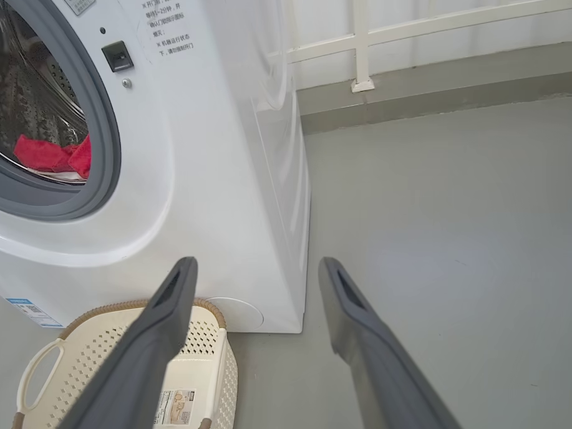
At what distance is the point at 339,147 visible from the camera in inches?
39.06

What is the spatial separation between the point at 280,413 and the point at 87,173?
0.45 meters

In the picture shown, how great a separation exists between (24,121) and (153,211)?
16.03 inches

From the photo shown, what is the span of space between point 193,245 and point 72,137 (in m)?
0.44

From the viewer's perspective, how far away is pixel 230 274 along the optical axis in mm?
418

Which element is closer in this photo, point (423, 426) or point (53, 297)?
point (423, 426)

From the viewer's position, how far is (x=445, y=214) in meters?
0.69

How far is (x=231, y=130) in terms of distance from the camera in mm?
274

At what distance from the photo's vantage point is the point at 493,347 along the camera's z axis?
1.544 feet

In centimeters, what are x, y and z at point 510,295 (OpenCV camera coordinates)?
(35.7, 13.0, 52.8)

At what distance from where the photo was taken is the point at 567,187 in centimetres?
68.3

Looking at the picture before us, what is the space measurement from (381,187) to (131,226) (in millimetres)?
607

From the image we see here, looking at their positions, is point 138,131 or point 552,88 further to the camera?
point 552,88

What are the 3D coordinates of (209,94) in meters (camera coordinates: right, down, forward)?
(-0.065, -0.101, 0.254)

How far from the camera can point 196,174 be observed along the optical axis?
0.31 meters

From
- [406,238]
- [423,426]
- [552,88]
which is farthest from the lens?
[552,88]

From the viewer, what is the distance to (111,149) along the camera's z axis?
317 millimetres

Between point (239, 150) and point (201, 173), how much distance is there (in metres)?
0.05

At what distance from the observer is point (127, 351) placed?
6.4cm

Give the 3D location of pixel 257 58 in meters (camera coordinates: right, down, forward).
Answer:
(-0.033, -0.175, 0.344)

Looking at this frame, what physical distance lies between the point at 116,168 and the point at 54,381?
13.67 inches

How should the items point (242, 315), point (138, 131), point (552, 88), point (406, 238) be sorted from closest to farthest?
point (138, 131), point (242, 315), point (406, 238), point (552, 88)
